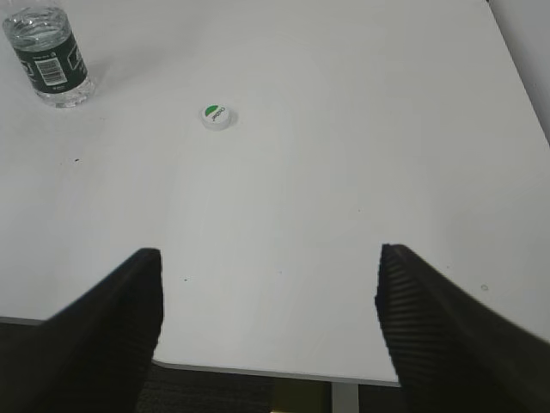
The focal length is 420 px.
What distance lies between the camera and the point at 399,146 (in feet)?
1.538

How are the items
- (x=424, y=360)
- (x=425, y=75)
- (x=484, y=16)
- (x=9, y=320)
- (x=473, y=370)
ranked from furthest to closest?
(x=484, y=16)
(x=425, y=75)
(x=9, y=320)
(x=424, y=360)
(x=473, y=370)

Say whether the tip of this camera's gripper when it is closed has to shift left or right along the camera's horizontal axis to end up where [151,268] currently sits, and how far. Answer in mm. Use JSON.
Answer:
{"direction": "left", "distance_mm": 31}

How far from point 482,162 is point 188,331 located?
35.1 centimetres

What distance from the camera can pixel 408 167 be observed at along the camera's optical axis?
1.483 feet

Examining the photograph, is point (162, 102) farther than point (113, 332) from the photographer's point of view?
Yes

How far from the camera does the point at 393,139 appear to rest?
474mm

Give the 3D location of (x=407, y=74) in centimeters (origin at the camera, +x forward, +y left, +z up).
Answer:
(54.5, -16.8, 14.9)

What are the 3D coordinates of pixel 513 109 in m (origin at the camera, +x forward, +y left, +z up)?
(0.517, -0.287, 0.098)

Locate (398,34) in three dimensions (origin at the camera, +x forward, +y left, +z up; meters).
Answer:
(0.596, -0.170, 0.219)

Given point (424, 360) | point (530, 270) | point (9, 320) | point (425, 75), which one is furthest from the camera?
point (425, 75)

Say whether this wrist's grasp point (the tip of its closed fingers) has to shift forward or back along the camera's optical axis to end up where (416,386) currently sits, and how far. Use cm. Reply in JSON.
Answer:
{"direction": "back", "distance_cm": 2.4}

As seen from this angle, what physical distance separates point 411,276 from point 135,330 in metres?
0.065

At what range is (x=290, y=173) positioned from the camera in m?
0.437

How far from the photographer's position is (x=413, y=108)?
507 millimetres

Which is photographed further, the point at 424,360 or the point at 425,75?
the point at 425,75

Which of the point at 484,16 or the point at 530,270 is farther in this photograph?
the point at 484,16

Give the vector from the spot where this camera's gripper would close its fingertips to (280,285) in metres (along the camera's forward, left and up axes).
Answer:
(0.243, -0.004, -0.056)

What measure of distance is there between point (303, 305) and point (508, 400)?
0.303 metres

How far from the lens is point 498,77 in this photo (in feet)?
1.812

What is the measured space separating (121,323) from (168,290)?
10.86 inches

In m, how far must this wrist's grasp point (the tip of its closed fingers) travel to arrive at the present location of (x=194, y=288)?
0.253

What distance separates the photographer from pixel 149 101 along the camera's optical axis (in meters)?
0.485

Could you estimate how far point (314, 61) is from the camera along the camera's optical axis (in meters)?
0.548

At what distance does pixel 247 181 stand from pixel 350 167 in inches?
4.33

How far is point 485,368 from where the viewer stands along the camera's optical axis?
0.067 meters

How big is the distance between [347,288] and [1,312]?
0.281 metres
